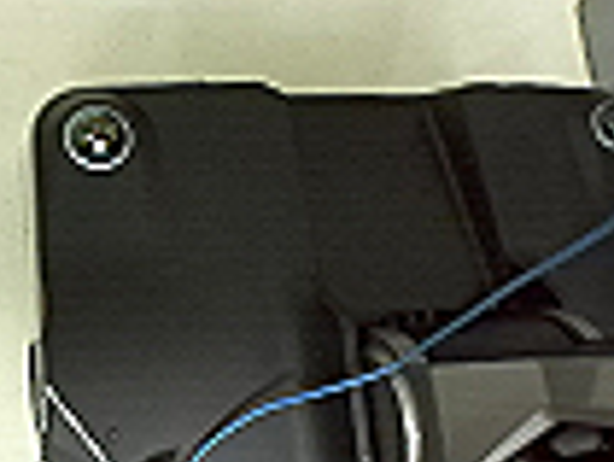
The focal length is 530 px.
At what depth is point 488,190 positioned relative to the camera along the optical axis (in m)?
0.537

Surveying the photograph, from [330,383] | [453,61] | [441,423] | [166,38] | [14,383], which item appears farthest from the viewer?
[453,61]

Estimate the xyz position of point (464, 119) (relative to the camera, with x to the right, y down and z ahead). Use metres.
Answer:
(0.158, -0.112, 0.559)

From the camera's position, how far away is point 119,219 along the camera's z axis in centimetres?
41.6

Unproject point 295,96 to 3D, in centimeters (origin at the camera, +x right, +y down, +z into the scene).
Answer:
(-1.3, -13.7, 54.7)

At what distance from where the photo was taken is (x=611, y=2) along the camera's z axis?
1.001 m

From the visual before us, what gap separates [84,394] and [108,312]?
6.2cm

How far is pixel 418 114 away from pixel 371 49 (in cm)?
34.2

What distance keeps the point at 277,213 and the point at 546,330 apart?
0.225 meters

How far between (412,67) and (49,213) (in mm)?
686

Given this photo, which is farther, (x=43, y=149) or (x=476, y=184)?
(x=476, y=184)

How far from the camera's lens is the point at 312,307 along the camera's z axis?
1.412 ft

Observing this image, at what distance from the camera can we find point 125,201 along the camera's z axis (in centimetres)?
42.1

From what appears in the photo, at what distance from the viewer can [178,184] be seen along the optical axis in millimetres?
438

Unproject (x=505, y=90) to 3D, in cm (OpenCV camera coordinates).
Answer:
(20.6, -14.7, 58.3)

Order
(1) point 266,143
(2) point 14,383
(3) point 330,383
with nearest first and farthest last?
(3) point 330,383 < (1) point 266,143 < (2) point 14,383

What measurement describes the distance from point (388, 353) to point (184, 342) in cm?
15.4

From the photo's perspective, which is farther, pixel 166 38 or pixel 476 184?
pixel 166 38

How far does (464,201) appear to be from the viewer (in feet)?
1.828

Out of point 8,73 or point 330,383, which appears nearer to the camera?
point 330,383

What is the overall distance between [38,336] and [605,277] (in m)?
0.529

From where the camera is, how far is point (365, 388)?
1.248 feet

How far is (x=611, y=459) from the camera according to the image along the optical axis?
276 millimetres
